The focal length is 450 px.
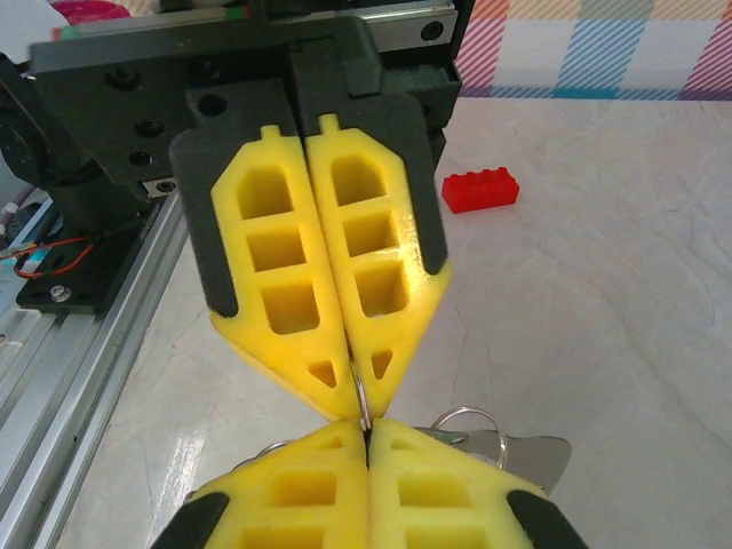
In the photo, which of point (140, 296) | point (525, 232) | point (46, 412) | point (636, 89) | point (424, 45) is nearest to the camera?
point (424, 45)

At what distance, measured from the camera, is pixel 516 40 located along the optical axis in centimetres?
57.2

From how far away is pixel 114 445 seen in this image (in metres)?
0.270

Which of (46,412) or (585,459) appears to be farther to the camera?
(46,412)

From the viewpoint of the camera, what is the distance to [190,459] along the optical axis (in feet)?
0.867

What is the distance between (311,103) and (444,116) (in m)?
0.055

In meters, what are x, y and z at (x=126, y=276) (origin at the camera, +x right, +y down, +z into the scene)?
(-0.189, 0.000, 0.360)

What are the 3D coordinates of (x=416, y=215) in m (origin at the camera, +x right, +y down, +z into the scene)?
(0.012, -0.013, 0.095)

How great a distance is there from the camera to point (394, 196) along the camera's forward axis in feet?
0.310

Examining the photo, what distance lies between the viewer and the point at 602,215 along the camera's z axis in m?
0.413

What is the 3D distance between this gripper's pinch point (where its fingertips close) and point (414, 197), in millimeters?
53

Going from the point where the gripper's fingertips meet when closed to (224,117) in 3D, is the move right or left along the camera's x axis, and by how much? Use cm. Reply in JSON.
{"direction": "left", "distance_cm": 3.0}

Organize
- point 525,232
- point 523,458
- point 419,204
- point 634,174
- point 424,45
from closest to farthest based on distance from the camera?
1. point 419,204
2. point 424,45
3. point 523,458
4. point 525,232
5. point 634,174

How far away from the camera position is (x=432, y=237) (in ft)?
0.314

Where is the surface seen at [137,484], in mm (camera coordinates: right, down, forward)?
(-127, 119, 254)

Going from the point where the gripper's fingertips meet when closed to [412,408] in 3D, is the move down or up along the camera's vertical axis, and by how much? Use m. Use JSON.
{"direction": "down", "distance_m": 0.050}

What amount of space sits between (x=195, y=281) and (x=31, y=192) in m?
0.219

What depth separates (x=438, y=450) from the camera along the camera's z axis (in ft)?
0.248

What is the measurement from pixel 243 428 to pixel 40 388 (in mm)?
144

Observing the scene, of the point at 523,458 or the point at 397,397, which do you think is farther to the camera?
the point at 397,397

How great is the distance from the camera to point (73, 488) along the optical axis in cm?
25.7

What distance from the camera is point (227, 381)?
29.9 centimetres

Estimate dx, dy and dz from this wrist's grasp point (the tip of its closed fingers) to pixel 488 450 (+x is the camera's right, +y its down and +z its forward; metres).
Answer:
(0.074, 0.068, 0.172)

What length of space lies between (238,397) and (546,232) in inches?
11.45

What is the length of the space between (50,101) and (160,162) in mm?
29

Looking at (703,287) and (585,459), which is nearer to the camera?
(585,459)

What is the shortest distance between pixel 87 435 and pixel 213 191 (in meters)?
0.261
